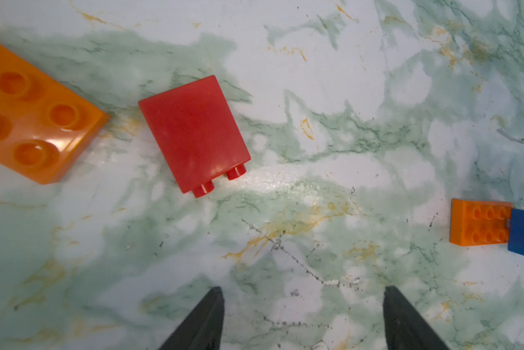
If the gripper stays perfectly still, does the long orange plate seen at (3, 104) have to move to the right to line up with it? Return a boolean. true
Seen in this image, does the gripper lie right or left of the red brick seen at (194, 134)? right
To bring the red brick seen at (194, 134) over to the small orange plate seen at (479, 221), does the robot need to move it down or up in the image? down
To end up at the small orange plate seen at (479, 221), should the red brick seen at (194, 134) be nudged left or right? right
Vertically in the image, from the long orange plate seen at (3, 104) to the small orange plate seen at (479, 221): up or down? down
